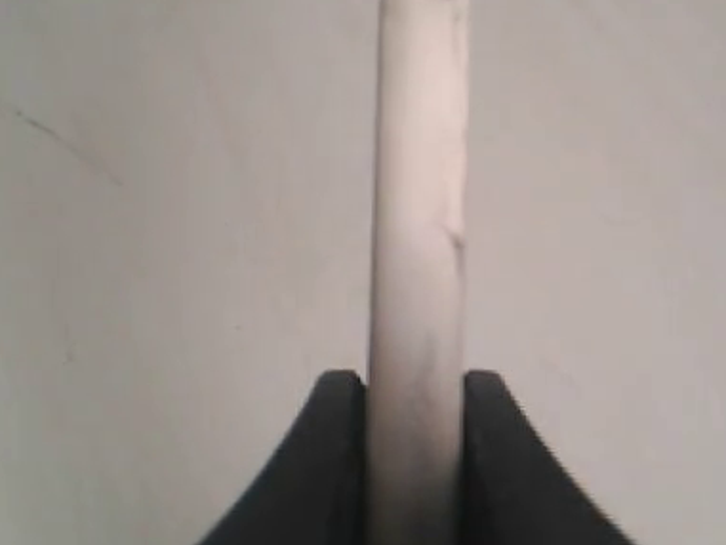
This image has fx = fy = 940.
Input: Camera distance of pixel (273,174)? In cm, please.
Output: 37.8cm
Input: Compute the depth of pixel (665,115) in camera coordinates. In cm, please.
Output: 40.5cm
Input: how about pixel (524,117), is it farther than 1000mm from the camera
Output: No
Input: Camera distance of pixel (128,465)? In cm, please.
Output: 30.7cm
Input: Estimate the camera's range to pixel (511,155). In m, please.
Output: 0.389m
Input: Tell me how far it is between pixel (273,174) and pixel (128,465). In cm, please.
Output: 12.8cm
